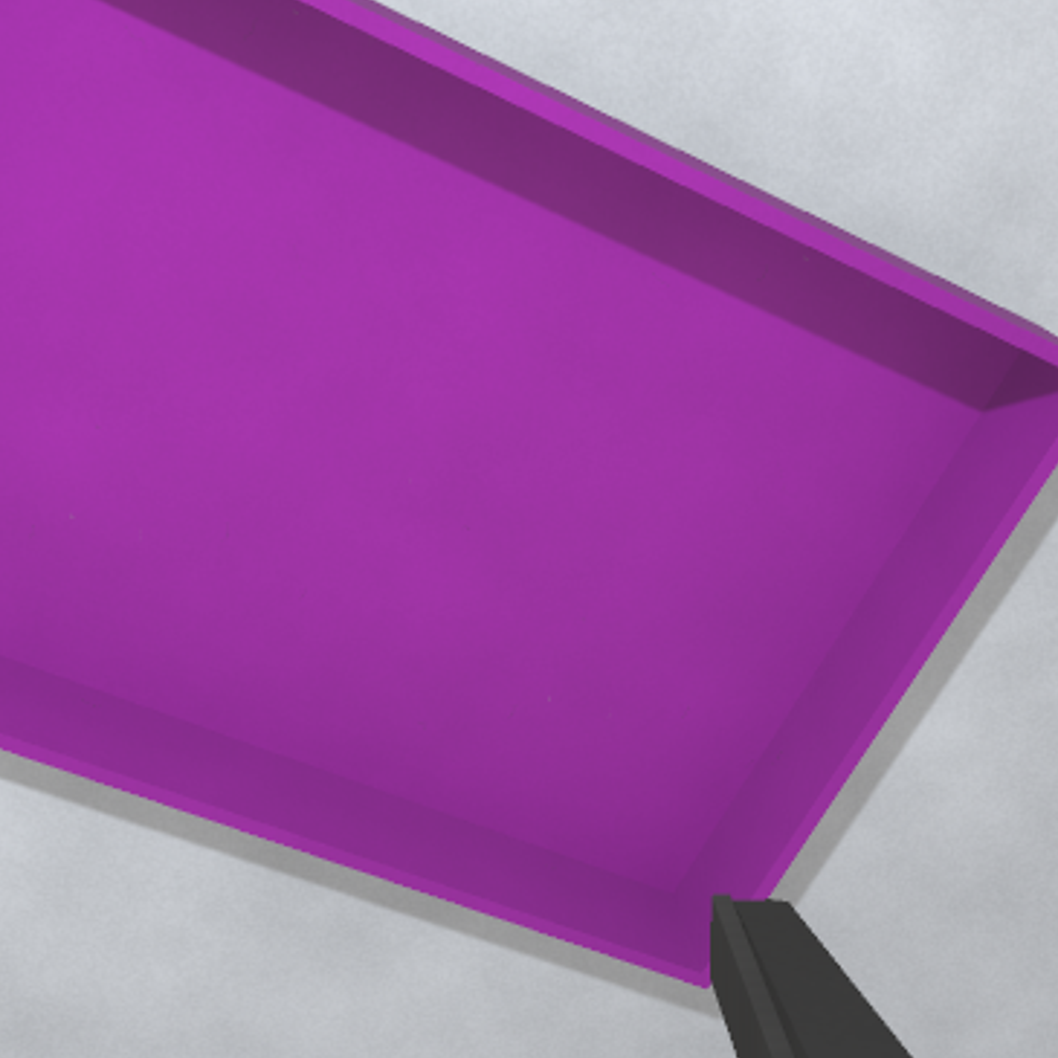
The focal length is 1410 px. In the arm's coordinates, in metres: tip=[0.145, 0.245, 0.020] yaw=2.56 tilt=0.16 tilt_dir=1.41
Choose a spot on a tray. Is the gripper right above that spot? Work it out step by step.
Tray: at (328, 418)
Spot straight below the gripper: (303, 479)
Error right in the picture ≈ 0.004 m
Error up in the picture ≈ 0.009 m
Picture right, in the arm's axes = (cos(yaw), sin(yaw)) = (cos(2.56), sin(2.56)) = (-0.836, 0.549)
Picture up, in the arm's axes = (-sin(yaw), cos(yaw)) = (-0.549, -0.836)
Move = error right × picture right + error up × picture up = 0.004 × (-0.836, 0.549) + 0.009 × (-0.549, -0.836) = (-0.008, -0.005) m
Target = tip + move = (0.145, 0.245) + (-0.008, -0.005) = (0.137, 0.240) m
Distance to move = √((-0.008)² + (-0.005)²) = 0.009 m
Lined up (within 0.02 m)? 0.009 < 0.02, so yes
